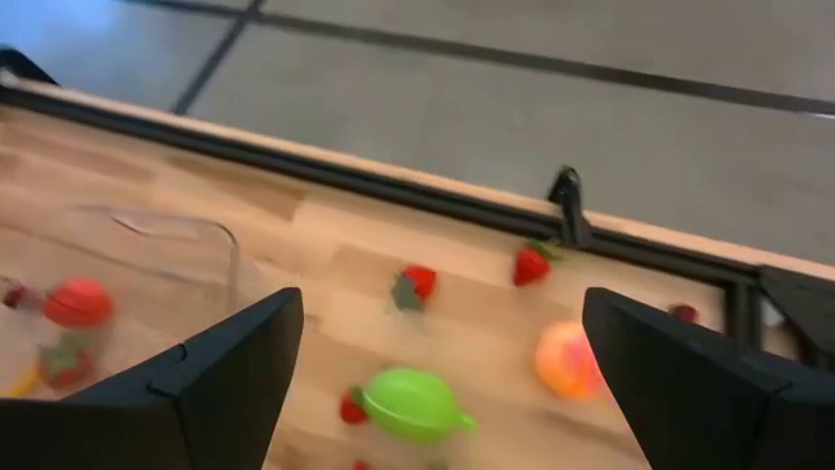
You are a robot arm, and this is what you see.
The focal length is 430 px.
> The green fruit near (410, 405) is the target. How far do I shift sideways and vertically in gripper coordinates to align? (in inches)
left by 0.6 and down by 6.5
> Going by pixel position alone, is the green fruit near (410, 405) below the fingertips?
yes
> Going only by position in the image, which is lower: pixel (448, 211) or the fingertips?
the fingertips
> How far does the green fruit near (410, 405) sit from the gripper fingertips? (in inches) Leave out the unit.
8.7
